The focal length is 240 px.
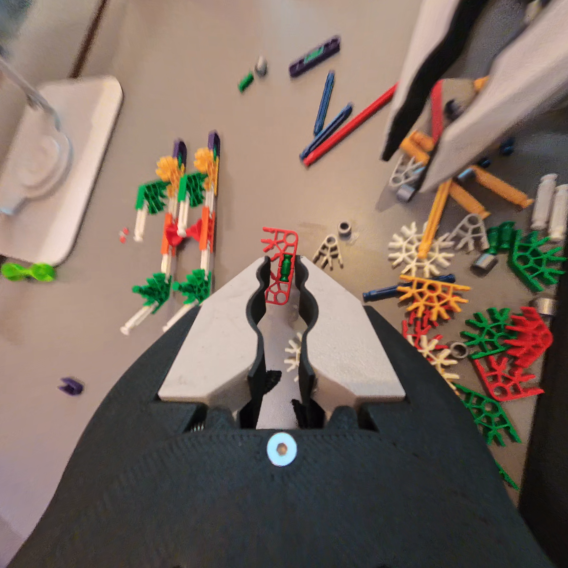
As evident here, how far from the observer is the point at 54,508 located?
45 mm

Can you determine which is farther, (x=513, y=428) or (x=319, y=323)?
(x=513, y=428)

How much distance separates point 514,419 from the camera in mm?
132

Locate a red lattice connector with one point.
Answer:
[281, 245]

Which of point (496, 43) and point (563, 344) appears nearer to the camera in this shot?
point (563, 344)

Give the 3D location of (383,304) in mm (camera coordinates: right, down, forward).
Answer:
(67, 14, 161)

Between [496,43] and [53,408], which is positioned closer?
[496,43]

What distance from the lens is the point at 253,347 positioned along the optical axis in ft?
0.25

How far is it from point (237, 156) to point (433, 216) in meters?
0.17

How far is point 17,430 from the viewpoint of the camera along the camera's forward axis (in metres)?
0.23

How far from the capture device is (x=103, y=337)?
0.734 ft

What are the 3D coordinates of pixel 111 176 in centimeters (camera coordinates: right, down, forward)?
(-18.6, -11.6, 25.7)

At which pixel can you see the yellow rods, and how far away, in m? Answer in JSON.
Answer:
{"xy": [436, 212], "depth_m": 0.151}

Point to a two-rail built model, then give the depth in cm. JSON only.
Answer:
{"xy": [184, 221], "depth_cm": 17.1}

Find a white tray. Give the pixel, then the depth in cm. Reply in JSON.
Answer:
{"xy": [77, 153], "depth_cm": 27.3}

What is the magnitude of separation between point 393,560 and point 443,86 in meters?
0.25

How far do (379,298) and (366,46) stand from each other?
20.8cm

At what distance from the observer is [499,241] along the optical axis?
145 mm

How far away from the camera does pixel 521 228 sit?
0.479 feet

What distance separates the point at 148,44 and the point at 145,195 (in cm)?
22.8

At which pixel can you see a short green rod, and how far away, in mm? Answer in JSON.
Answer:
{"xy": [285, 269], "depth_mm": 148}

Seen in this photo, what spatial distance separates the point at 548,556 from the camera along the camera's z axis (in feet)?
0.36
